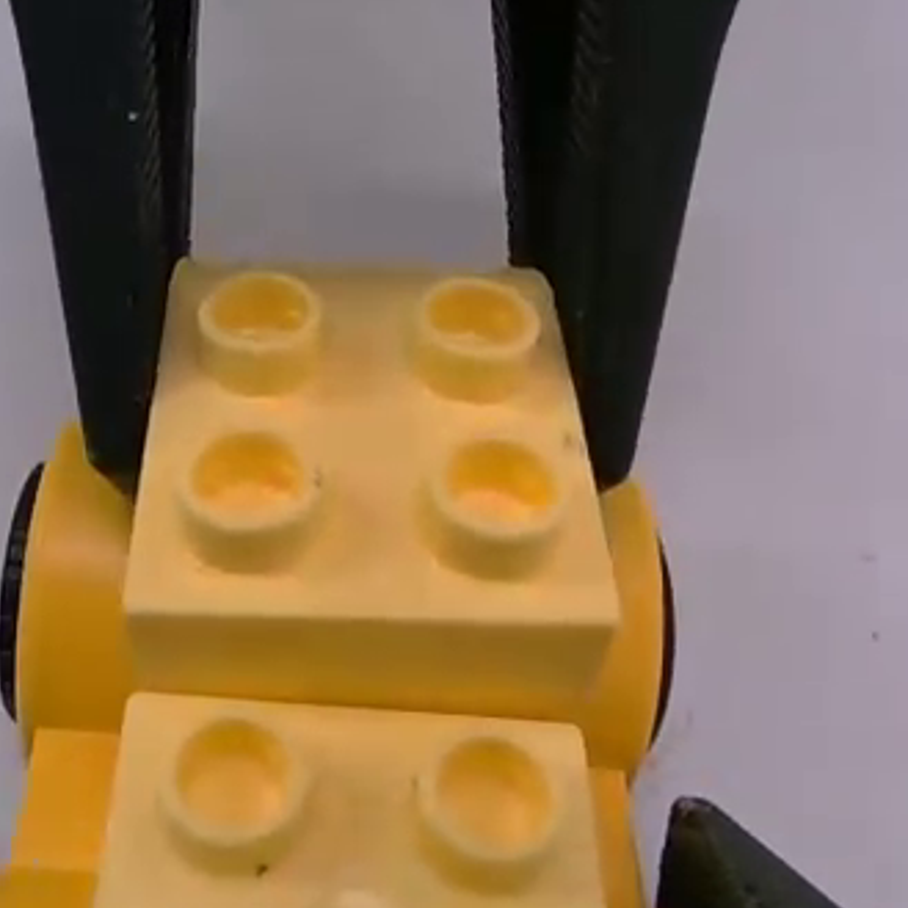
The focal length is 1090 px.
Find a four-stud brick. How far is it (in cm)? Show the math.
Pixel: (371, 591)
Opposite edges: (141, 477), (594, 487)
Apparent size = sqrt((594 - 141)^2 + (487 - 477)^2) = 453 px
Physical size ≈ 3.3 cm
Distance = focal length * physical size / apparent size = 1090 * 3.3 / 453 = 7.9 cm
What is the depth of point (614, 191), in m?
0.081
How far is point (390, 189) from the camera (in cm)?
18.2
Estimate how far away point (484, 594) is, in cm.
7.4
